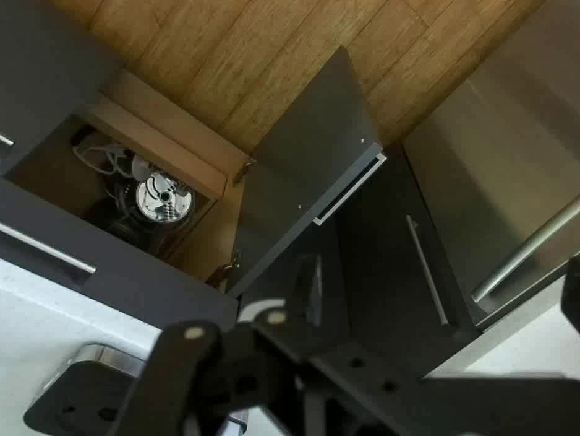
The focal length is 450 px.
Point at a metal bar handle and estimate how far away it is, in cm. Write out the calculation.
Position in the image: (319, 220)
Edges: (316, 223), (384, 155)
Span in pixels = √((384 - 316)² + (223 - 155)²) = 96 px
True span ≈ 16.7 cm
Distance from the camera = focal length × true span / span in pixels = 450 × 16.7 / 96 = 78.3 cm
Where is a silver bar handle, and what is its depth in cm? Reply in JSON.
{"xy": [534, 242], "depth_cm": 68.3}
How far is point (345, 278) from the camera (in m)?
1.146
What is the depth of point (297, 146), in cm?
101.5
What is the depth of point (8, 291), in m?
0.555
